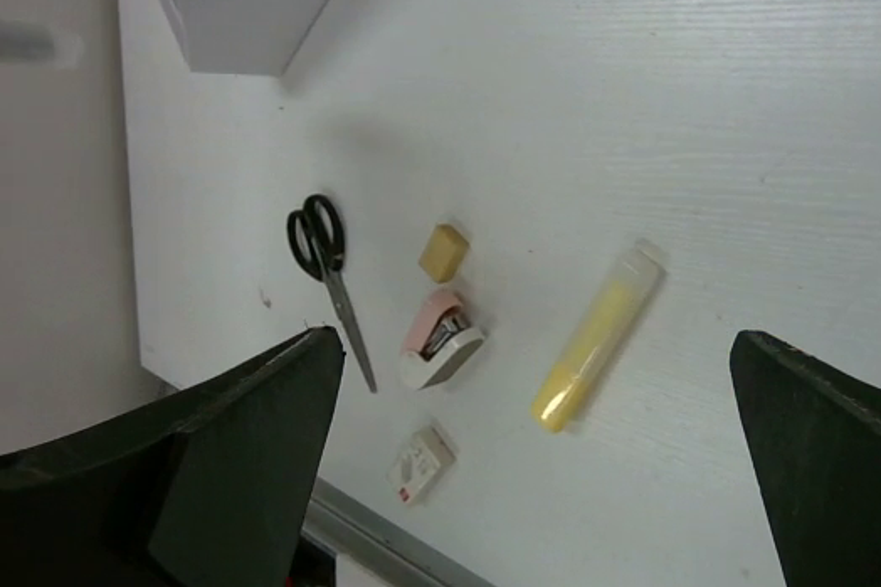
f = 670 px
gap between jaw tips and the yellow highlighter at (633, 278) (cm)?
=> 19.7 cm
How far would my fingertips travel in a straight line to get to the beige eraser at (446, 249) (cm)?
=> 27.3 cm
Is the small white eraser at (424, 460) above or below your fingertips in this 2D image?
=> below
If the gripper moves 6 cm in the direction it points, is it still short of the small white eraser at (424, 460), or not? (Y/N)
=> Y
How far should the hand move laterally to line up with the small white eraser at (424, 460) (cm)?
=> 7.4 cm left
